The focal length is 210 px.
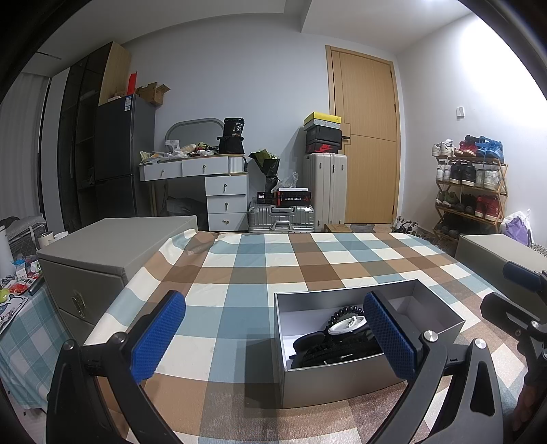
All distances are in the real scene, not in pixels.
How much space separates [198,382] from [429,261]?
50.3cm

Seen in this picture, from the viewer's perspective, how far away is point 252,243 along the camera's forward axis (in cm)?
52.0

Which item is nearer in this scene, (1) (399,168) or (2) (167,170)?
(2) (167,170)

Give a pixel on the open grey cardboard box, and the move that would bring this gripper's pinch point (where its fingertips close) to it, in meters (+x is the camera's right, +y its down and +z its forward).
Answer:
(341,383), offset (0.052, 0.080, -0.005)

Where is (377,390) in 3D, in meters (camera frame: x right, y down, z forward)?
(0.097, 0.147, 0.138)

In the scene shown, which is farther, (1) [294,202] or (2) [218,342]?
(1) [294,202]

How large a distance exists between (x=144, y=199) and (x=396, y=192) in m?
2.75

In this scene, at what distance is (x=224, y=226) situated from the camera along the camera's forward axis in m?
1.74

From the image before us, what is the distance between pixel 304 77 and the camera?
5.780 ft

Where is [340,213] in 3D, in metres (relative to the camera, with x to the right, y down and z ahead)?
(0.564, -0.171, 1.719)

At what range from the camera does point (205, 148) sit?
1663 millimetres

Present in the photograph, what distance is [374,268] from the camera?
381 mm

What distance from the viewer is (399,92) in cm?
180.8

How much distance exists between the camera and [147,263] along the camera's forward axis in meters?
0.33

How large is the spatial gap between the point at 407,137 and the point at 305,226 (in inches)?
70.93

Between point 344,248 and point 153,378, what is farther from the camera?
point 344,248

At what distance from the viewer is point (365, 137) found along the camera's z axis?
200.6 cm

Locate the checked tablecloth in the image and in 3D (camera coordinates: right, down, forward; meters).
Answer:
(239, 273), at (-0.062, 0.073, 0.375)

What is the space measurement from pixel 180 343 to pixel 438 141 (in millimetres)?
2370
